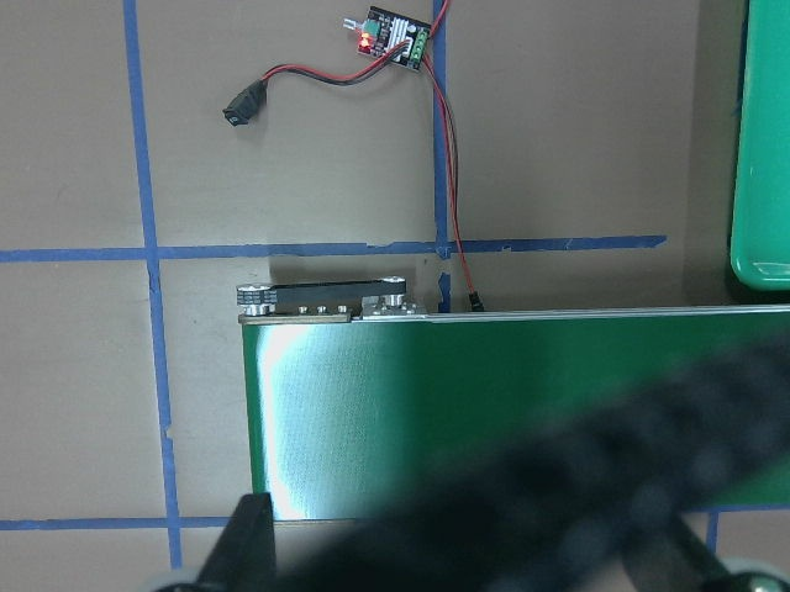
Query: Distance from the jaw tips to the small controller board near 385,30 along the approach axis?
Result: 12.2 inches.
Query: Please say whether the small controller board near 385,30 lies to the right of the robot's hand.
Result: No.
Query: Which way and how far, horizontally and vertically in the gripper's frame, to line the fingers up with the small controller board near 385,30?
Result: 1.0 inches left, 9.1 inches up.
